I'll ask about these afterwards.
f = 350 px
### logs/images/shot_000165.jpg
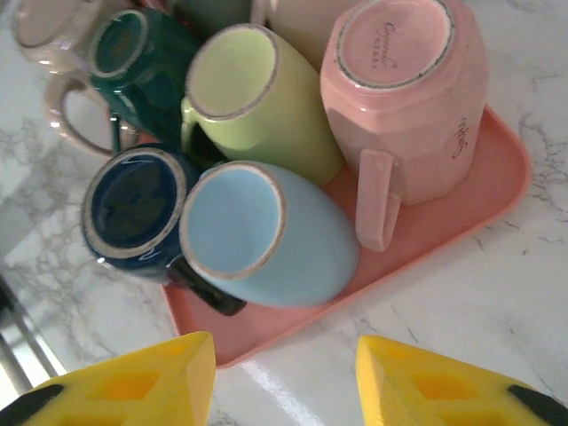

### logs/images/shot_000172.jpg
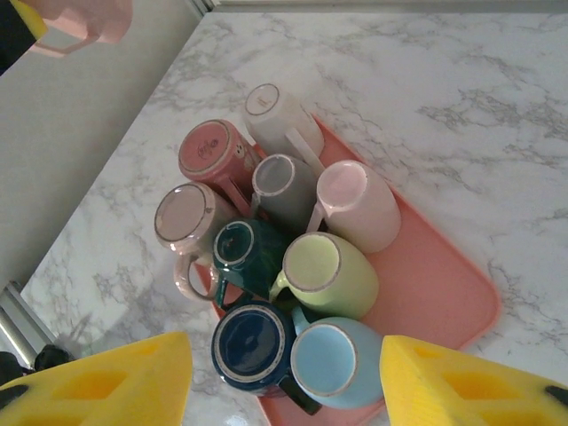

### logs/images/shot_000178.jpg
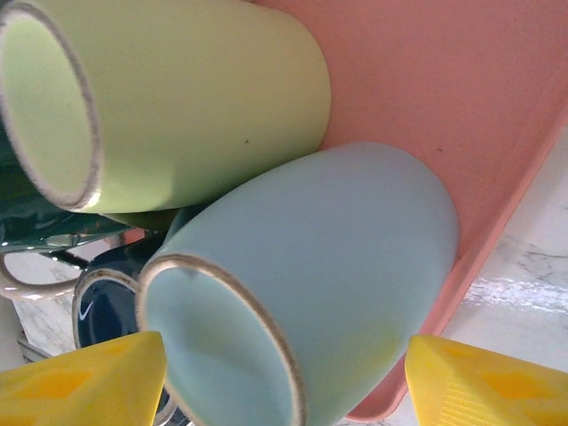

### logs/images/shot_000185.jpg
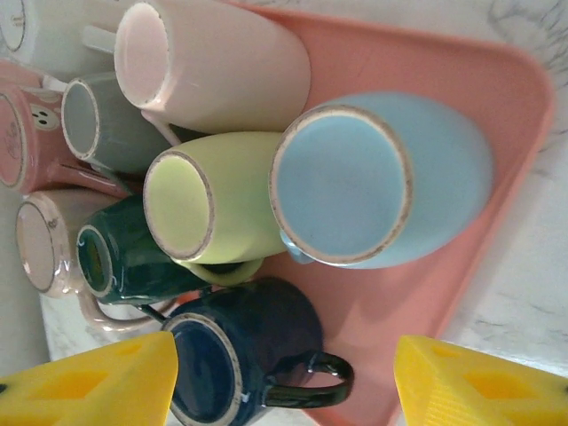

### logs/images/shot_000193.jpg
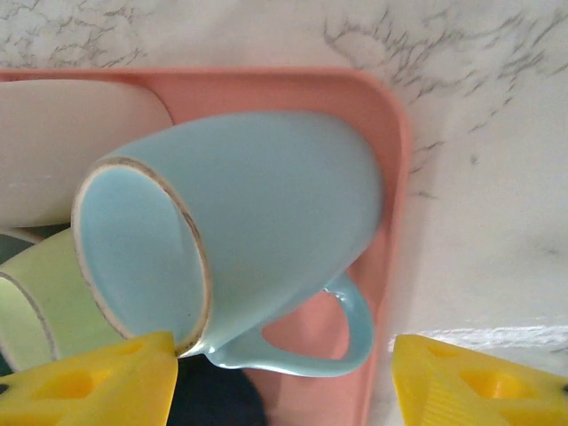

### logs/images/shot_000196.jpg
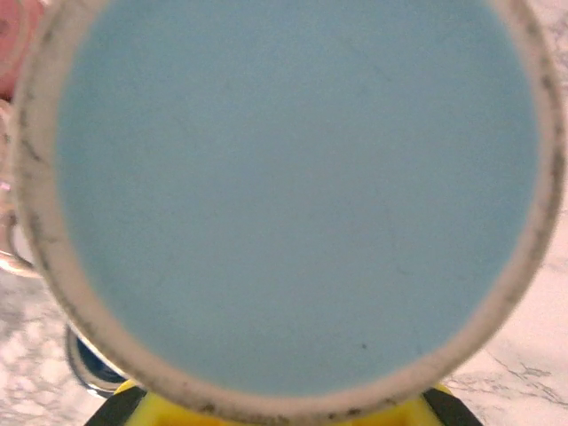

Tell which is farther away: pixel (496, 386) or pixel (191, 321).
pixel (496, 386)
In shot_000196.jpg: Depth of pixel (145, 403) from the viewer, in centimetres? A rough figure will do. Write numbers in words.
six centimetres
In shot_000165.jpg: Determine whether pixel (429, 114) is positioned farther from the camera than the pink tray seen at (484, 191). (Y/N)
N
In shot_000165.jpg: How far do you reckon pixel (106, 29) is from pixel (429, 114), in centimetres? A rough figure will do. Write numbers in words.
twenty centimetres
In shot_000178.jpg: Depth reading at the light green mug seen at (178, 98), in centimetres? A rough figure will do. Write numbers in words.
ten centimetres
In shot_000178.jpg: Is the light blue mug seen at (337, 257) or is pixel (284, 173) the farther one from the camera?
pixel (284, 173)
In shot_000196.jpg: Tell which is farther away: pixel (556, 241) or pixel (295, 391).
pixel (556, 241)
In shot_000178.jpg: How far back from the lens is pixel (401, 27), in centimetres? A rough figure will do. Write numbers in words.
thirteen centimetres
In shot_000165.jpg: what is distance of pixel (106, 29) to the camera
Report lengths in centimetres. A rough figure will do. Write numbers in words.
twenty-two centimetres
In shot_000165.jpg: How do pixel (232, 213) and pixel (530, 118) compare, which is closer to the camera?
pixel (232, 213)
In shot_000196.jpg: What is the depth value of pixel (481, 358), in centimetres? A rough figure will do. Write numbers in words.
twenty-five centimetres
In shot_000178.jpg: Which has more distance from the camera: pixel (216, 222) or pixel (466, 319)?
pixel (466, 319)
